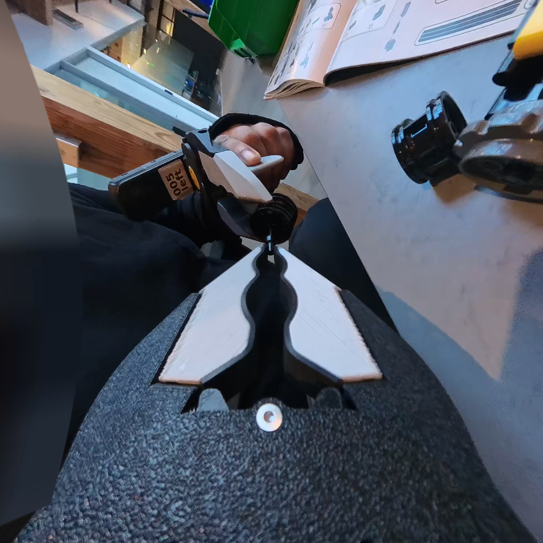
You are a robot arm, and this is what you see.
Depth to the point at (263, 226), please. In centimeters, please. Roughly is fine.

16cm

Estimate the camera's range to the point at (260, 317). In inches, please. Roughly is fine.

10in

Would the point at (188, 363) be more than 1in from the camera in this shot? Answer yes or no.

yes

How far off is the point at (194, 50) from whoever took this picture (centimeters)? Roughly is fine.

460cm

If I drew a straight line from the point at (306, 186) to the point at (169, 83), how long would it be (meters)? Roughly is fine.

4.88m

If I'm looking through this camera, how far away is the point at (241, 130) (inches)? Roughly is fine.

9in

